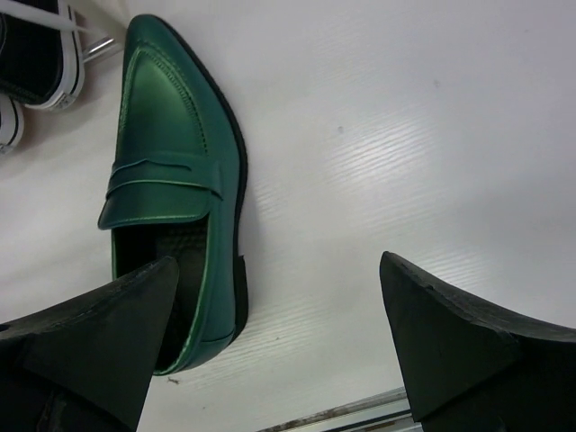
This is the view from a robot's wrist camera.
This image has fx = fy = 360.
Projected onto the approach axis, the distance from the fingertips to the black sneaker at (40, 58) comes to 201 millimeters.
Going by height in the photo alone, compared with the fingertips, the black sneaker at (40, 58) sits higher.
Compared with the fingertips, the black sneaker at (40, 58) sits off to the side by 195 millimeters to the left.
